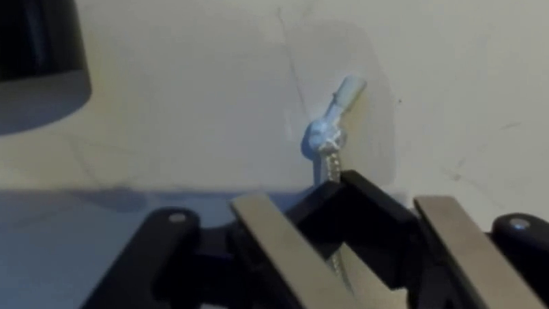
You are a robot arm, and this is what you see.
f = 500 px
In terms of distance to the camera, between the spot at (156, 257) and the spot at (517, 31) the larger belongs to the spot at (517, 31).
In terms of distance to the camera, between the spot at (110, 138) and the spot at (484, 261) the larger belongs to the spot at (110, 138).
The spot at (168, 28) lies at a distance from the spot at (484, 261) of about ten centimetres.
The spot at (168, 28) appears at a camera distance of fifteen centimetres.
The real-world distance between the spot at (110, 138) and the spot at (220, 32) is approximately five centimetres.
